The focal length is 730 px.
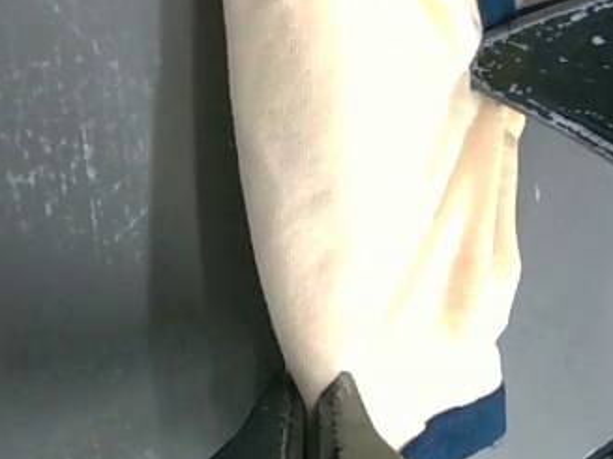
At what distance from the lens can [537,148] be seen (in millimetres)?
207

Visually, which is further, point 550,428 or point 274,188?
point 550,428

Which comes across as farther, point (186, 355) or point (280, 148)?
point (186, 355)

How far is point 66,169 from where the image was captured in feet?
0.39

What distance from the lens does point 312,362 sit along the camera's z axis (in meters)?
0.13

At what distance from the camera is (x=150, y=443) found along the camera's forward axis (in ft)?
0.47

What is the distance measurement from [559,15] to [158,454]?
120 mm

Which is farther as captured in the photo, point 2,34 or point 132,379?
point 132,379

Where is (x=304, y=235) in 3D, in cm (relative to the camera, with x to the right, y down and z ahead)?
(0.0, 0.1, 12.6)

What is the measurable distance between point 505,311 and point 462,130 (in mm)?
45

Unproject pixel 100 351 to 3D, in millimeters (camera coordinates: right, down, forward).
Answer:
(-37, 22, 130)

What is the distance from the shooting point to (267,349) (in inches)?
6.20

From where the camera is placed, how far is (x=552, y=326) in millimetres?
241

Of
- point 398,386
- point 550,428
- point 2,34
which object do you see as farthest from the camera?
point 550,428

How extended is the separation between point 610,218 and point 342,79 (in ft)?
0.52

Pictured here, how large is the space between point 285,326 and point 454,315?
48 mm

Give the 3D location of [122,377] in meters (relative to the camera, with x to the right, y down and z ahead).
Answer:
(-0.034, 0.028, 0.135)

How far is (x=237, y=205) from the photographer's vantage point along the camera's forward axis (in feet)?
0.47

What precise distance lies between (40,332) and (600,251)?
194 millimetres

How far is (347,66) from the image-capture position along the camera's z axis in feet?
0.41

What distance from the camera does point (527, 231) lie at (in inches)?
8.48

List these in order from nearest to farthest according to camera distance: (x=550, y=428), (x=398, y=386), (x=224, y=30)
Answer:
(x=224, y=30) < (x=398, y=386) < (x=550, y=428)
